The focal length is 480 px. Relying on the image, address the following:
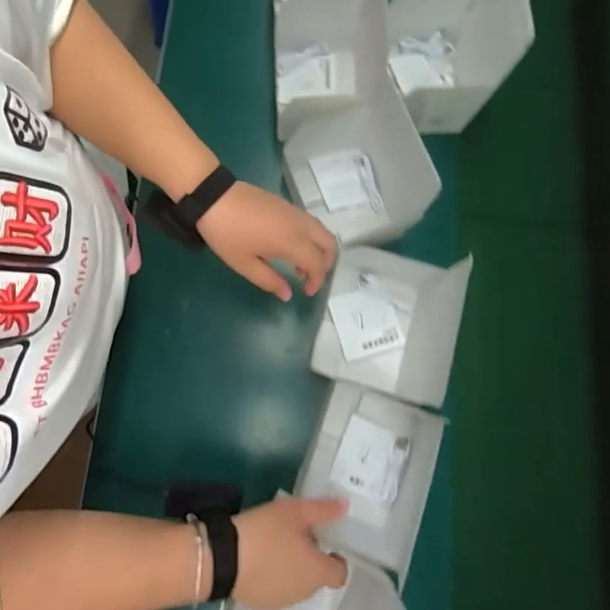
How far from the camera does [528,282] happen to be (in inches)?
28.25

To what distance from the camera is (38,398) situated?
27.1cm

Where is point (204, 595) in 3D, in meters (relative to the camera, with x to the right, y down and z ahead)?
(-0.086, 0.235, 0.424)

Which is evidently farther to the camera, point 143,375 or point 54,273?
point 143,375

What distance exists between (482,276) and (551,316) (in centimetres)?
10.3

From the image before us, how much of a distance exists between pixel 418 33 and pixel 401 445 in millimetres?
545

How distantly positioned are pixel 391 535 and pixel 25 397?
18.43 inches

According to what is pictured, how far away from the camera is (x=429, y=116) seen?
2.085 ft

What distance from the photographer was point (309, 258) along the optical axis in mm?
437

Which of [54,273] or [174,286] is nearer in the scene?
[54,273]

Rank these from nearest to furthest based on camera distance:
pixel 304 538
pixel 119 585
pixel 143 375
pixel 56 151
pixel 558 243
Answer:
pixel 56 151 < pixel 119 585 < pixel 304 538 < pixel 143 375 < pixel 558 243

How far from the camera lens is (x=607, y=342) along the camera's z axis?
2.293 feet

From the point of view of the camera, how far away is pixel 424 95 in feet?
1.897

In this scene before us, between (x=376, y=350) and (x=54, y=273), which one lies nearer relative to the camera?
(x=54, y=273)

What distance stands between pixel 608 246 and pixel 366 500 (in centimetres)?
45.7

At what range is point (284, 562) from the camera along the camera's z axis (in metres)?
0.459

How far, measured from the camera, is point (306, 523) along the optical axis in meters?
0.470

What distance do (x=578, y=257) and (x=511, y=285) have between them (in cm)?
9.1

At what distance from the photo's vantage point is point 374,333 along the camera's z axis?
62.8 cm

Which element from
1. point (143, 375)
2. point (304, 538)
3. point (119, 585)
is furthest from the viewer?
point (143, 375)

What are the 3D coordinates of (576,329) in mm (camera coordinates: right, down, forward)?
(365, 26, 709)

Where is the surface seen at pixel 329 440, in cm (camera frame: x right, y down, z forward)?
(2.5, 15.6, 60.8)

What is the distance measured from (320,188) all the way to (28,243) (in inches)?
18.40
